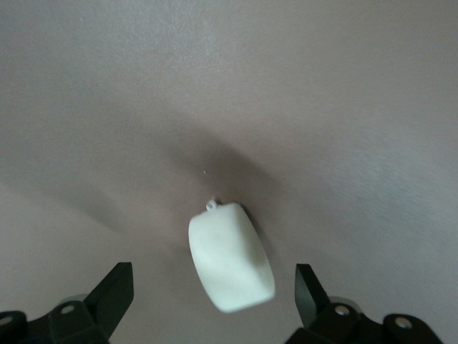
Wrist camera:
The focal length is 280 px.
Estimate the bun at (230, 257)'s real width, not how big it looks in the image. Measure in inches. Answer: 1.7 in
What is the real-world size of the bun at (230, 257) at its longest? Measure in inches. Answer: 2.7 in
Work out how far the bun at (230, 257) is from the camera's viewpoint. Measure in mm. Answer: 157 mm
